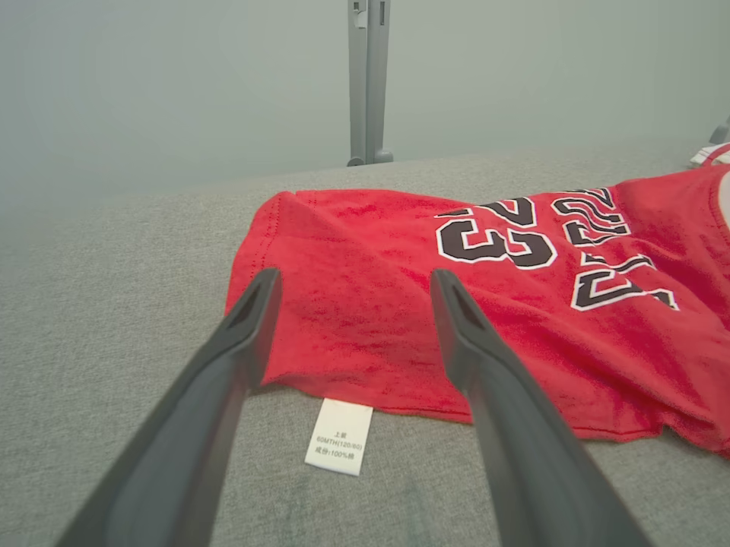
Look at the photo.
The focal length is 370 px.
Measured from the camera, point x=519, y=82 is 29.6 inches away.
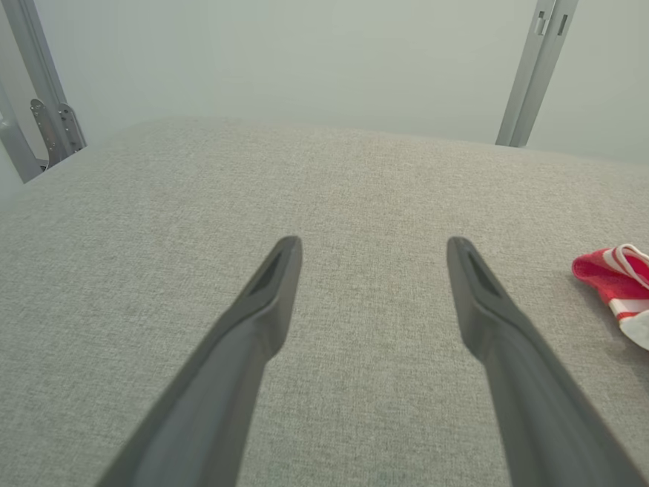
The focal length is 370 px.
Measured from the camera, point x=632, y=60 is 23.6 inches away.
